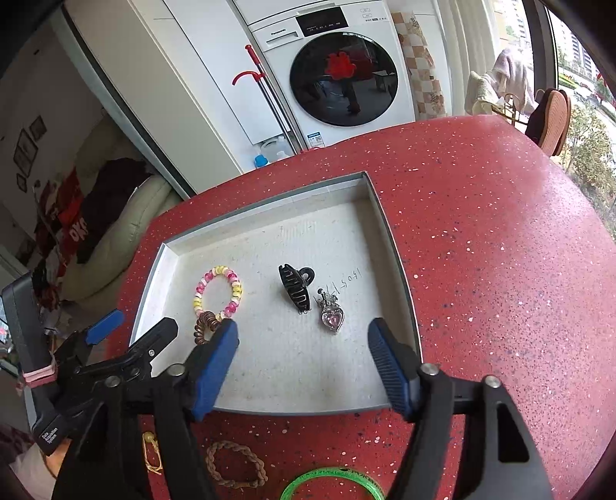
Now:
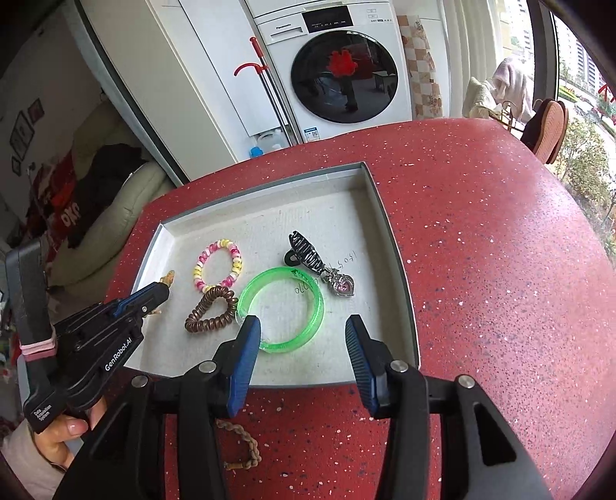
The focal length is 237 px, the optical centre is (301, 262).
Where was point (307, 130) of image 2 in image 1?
[310, 135]
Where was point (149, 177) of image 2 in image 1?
[155, 191]
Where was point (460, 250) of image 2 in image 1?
[469, 261]
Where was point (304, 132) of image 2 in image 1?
[308, 137]
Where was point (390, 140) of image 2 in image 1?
[393, 145]
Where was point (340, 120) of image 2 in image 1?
[343, 123]
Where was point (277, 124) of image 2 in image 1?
[280, 131]
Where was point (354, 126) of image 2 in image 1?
[357, 130]
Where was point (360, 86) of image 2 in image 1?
[361, 87]
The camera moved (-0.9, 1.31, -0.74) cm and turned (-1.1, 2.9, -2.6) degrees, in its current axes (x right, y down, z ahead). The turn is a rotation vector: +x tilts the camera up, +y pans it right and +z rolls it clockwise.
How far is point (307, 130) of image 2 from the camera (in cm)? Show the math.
In image 1: (310, 135)
Lens distortion: too large to triangulate
Depth by eye ≈ 105.9 cm
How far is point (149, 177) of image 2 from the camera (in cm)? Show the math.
In image 1: (155, 191)
Lens distortion: too large to triangulate
Depth by eye ≈ 84.1 cm
